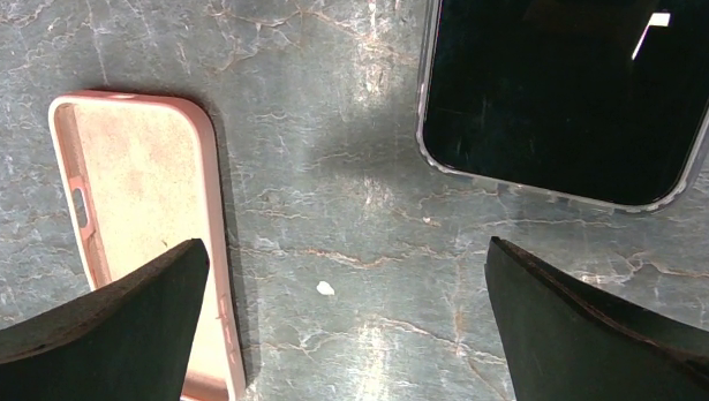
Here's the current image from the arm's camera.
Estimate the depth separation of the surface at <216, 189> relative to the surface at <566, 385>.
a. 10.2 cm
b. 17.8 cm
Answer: a
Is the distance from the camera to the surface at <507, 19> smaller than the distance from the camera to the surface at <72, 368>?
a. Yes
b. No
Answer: b
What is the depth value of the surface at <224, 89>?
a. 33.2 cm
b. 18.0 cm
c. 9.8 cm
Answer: b
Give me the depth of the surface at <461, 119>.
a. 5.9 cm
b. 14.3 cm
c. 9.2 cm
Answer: b
